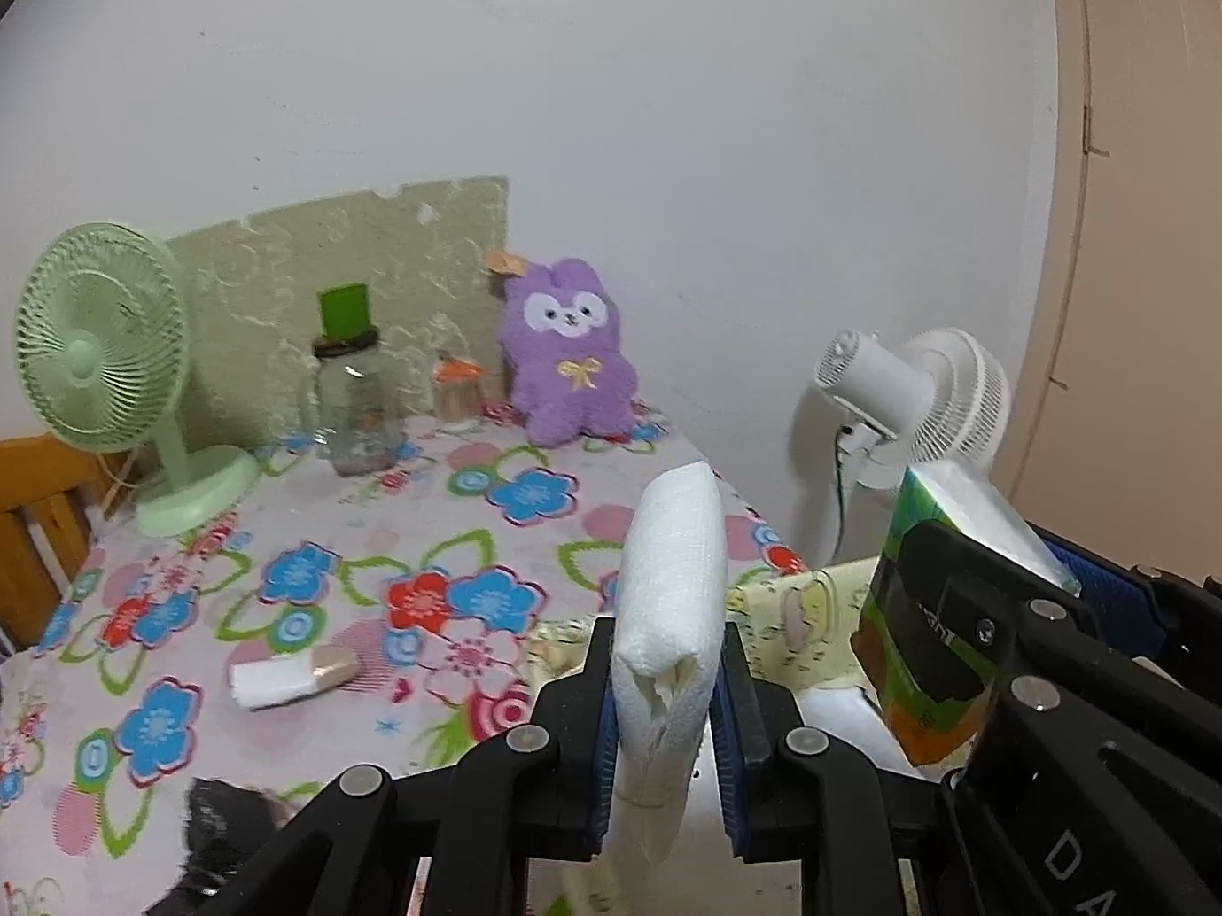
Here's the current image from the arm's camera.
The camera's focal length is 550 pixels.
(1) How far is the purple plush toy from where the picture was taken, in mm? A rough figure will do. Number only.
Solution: 551
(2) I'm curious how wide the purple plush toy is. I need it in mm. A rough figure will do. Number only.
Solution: 121
